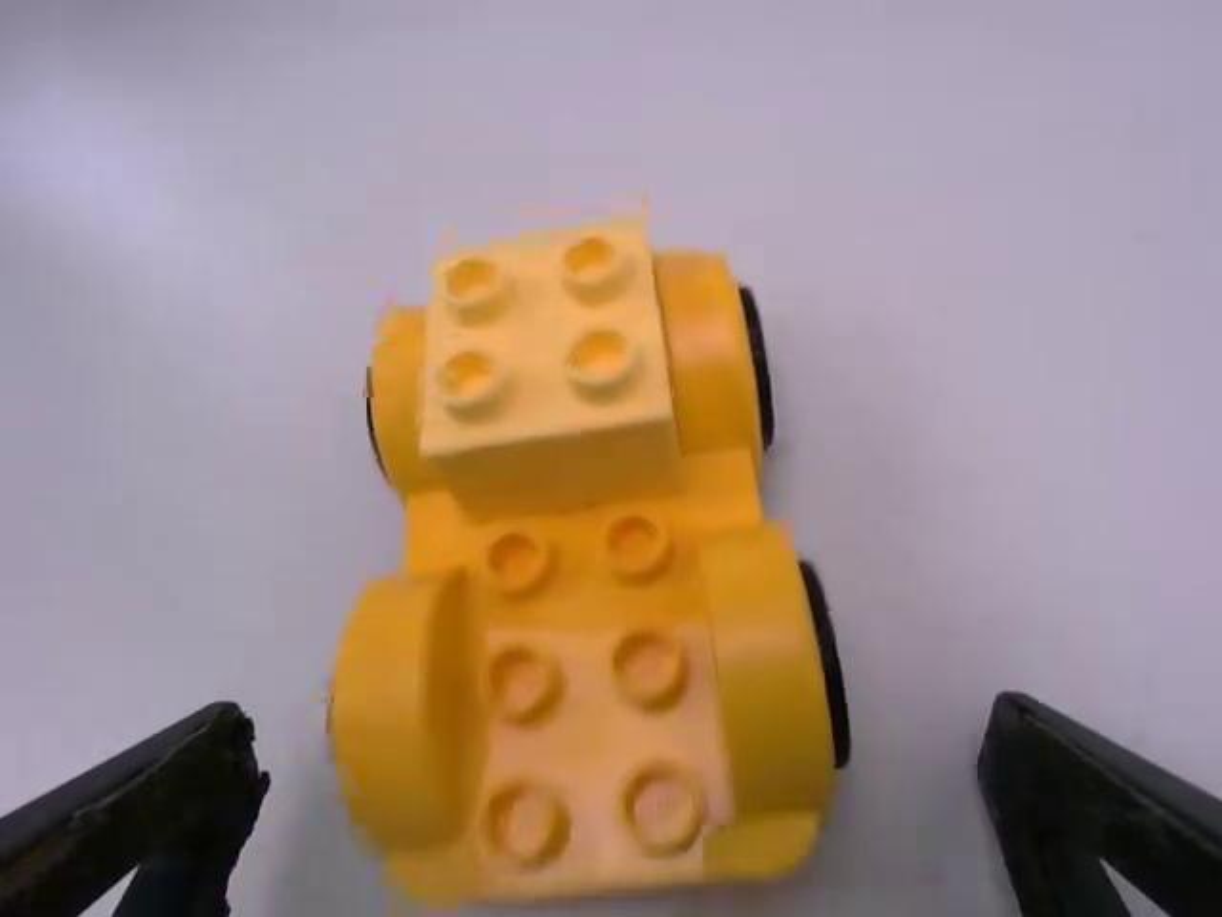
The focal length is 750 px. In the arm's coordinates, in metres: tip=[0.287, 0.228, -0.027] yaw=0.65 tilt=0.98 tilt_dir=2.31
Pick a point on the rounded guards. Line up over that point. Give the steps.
Rounded guards: at (766, 669)
Spot straight below the gripper: (618, 742)
Offset right in the image ≈ 0.018 m
Offset up in the image ≈ 0.002 m
Image right, in the arm's axes = (cos(yaw), sin(yaw)) = (cos(0.65), sin(0.65)) = (0.796, 0.605)
Image up, in the arm's axes = (-sin(yaw), cos(yaw)) = (-0.605, 0.796)
Move = offset right * image right + offset up * image up = 0.018 * (0.796, 0.605) + 0.002 * (-0.605, 0.796) = (0.013, 0.012) m
New position = tip + move = (0.287, 0.228) + (0.013, 0.012) = (0.300, 0.240) m
Length of the move = sqrt(0.013^2 + 0.012^2) = 0.018 m
Lined up before moving (within 0.02 m)? 0.018 < 0.02, so yes
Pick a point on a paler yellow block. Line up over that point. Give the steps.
Paler yellow block: at (554, 363)
Spot straight below the gripper: (618, 742)
Offset right in the image ≈ -0.003 m
Offset up in the image ≈ 0.039 m
Image right, in the arm's axes = (cos(yaw), sin(yaw)) = (cos(0.65), sin(0.65)) = (0.796, 0.605)
Image up, in the arm's axes = (-sin(yaw), cos(yaw)) = (-0.605, 0.796)
Move = offset right * image right + offset up * image up = -0.003 * (0.796, 0.605) + 0.039 * (-0.605, 0.796) = (-0.026, 0.029) m
New position = tip + move = (0.287, 0.228) + (-0.026, 0.029) = (0.261, 0.257) m
Length of the move = sqrt((-0.026)^2 + 0.029^2) = 0.039 m
Lined up before moving (within 0.02 m)? 0.039 >= 0.02, so no
